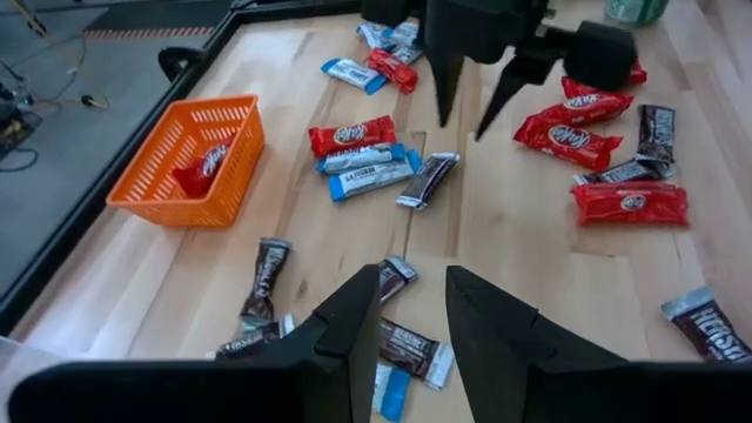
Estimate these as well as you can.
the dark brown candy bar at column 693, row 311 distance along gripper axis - 11.9 centimeters.
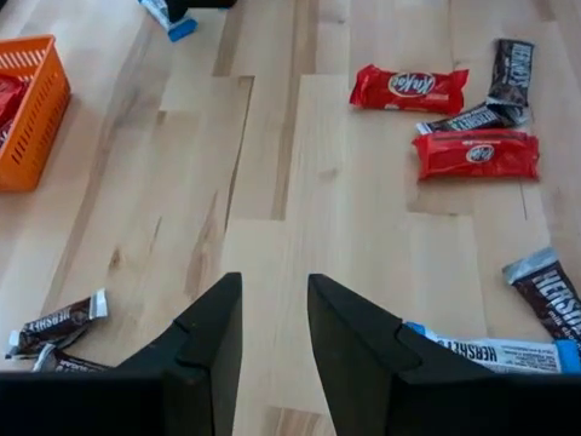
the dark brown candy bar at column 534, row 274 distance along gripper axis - 11.8 centimeters.
